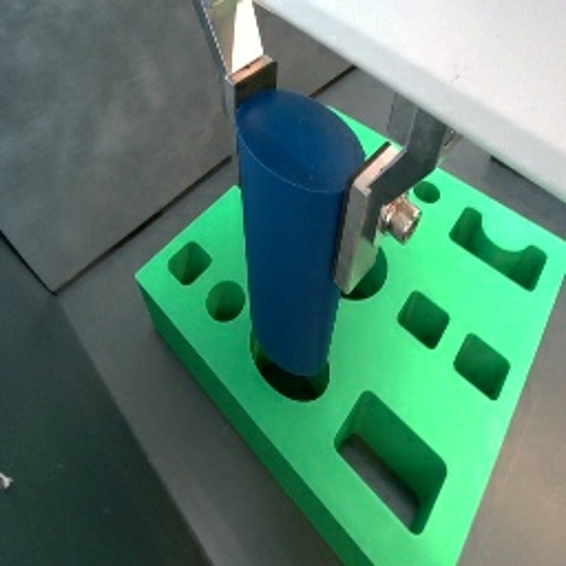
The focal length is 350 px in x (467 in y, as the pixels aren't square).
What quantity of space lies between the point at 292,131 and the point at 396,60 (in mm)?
65

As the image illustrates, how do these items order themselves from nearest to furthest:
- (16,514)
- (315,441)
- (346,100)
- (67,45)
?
(16,514) < (315,441) < (67,45) < (346,100)

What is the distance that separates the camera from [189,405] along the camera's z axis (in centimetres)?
25.3

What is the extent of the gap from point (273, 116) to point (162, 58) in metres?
0.27

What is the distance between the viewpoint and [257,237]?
5.54 inches

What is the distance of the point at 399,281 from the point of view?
9.47 inches

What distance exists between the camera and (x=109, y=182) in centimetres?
32.4

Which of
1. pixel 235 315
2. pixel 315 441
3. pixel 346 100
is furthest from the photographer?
pixel 346 100

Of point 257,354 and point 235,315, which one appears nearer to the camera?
point 257,354

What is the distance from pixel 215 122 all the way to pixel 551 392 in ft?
1.17

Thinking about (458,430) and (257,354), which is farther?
(257,354)

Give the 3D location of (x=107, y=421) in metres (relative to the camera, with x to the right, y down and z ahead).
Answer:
(-0.110, 0.066, 0.224)

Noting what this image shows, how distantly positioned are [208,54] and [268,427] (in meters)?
0.32

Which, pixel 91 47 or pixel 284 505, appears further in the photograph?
pixel 91 47

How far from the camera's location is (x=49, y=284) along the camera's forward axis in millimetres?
299

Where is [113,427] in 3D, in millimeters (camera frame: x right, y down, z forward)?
(-106, 70, 225)

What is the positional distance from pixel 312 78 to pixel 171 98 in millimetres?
191

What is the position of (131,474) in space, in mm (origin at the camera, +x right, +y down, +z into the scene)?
(-85, 83, 202)

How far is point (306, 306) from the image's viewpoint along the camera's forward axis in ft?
0.51

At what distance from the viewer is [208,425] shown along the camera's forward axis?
0.24m

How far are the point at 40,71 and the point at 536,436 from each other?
0.44 meters

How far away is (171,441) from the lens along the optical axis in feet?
0.79

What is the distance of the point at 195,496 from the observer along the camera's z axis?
0.731 feet
